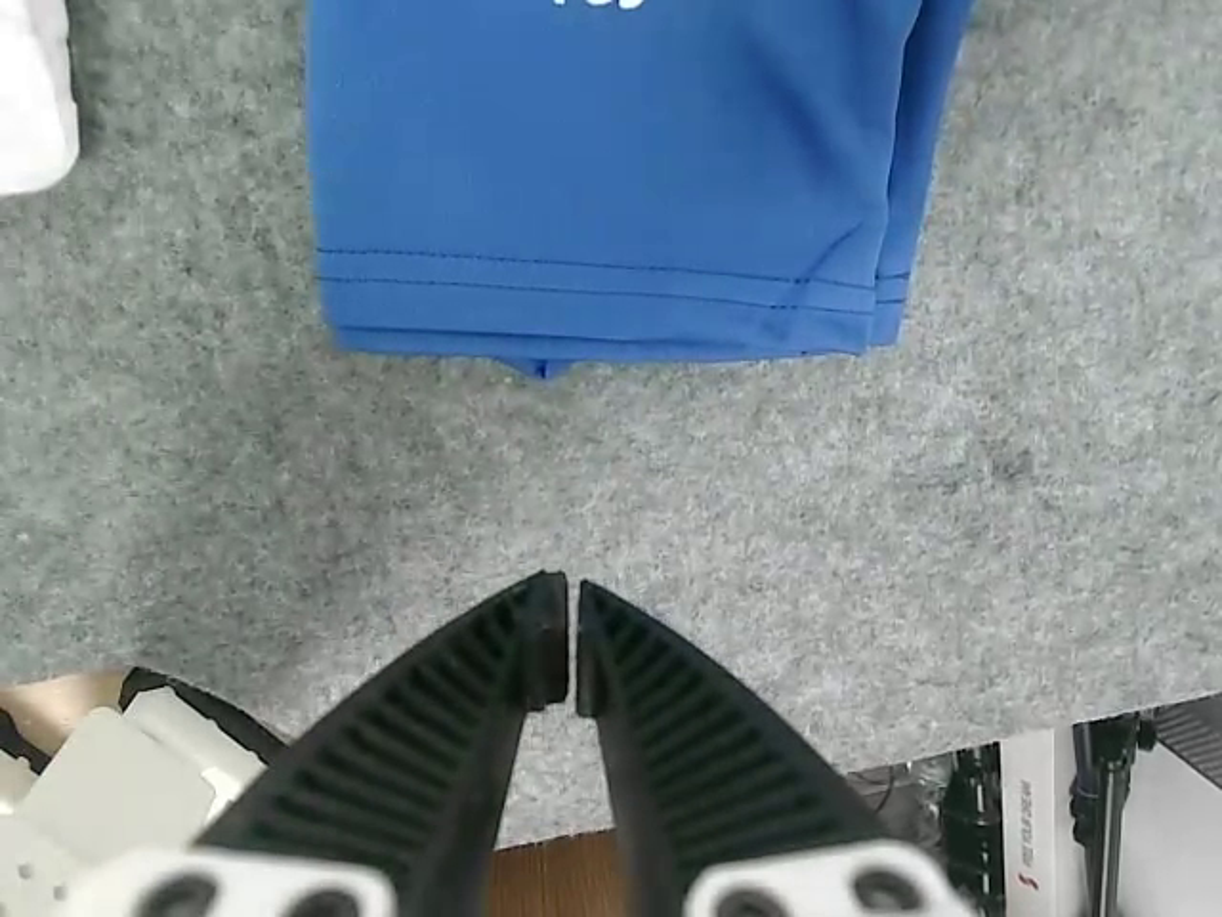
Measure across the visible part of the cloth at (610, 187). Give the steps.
Real size ≈ 14.9 cm
Endpoints: (314, 187), (927, 187)
Apparent size = 927 - 314 = 613 px
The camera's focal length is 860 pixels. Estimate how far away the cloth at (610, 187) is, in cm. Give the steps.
Distance = focal length · real size / apparent size = 860 · 14.9 / 613 = 20.9 cm
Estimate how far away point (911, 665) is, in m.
0.288
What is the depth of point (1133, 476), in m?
0.276
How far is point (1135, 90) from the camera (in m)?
0.238
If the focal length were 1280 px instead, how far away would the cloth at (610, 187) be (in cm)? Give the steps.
Distance = focal length · real size / apparent size = 1280 · 14.9 / 613 = 31.1 cm
